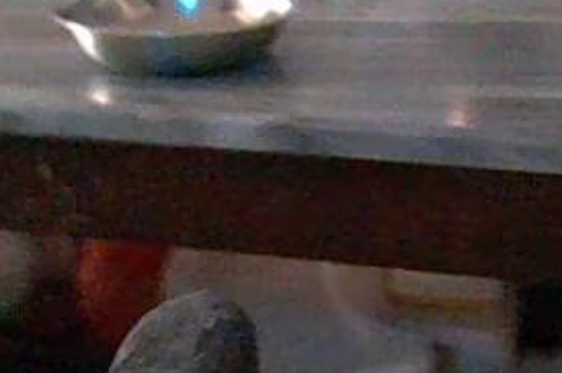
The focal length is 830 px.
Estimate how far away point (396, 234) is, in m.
0.433
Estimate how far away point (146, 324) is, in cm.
9.3
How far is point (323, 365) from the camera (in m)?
0.862
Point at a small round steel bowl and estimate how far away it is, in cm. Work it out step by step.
Location: (199, 35)
Opposite edges: (66, 27), (279, 27)
Apparent span = 279 - 66 = 213 px
True span ≈ 11.0 cm
Depth = focal length · true span / apparent span = 830 · 11.0 / 213 = 42.9 cm
